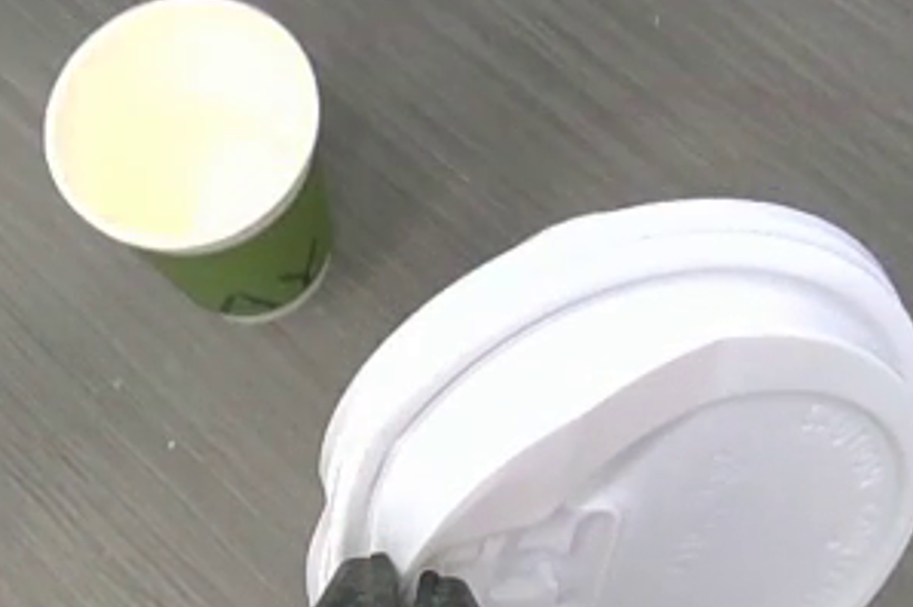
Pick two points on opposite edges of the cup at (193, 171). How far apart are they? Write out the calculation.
Actual span ≈ 8.5 cm
Edge pixels: (135, 250), (292, 39)
Span in pixels = √((292 - 135)² + (250 - 39)²) = 263 px
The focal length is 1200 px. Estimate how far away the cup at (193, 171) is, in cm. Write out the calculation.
Distance = focal length · actual span / span in pixels = 1200 · 8.5 / 263 = 38.8 cm
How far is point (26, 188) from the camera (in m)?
0.503
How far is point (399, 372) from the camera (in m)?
0.140
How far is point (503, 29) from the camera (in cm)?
50.0
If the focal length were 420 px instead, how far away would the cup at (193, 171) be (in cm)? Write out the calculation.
Distance = focal length · actual span / span in pixels = 420 · 8.5 / 263 = 13.6 cm
